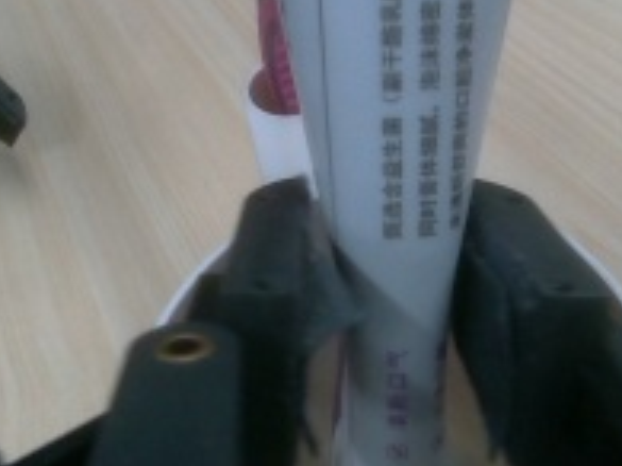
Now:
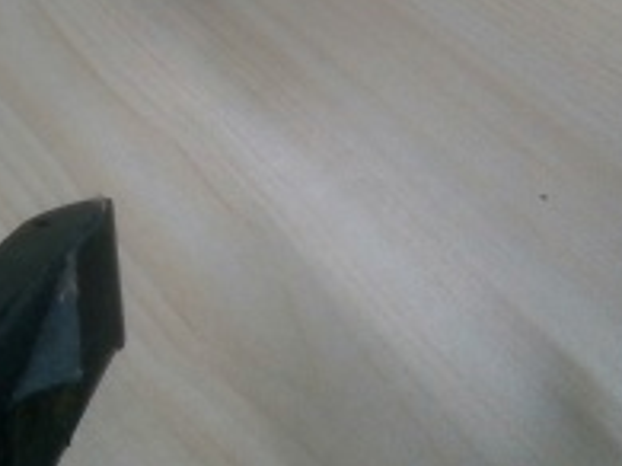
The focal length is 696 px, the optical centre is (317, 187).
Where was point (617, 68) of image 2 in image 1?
out of view
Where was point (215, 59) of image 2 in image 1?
out of view
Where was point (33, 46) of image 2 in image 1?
out of view
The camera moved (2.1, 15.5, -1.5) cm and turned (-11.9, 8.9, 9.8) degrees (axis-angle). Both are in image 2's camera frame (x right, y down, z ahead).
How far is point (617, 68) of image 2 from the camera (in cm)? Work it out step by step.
Match in image 1: out of view, so can't triangulate
Estimated depth ≈ 15.5 cm
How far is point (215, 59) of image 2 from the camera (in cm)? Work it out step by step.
Match in image 1: out of view, so can't triangulate
Estimated depth ≈ 16.7 cm
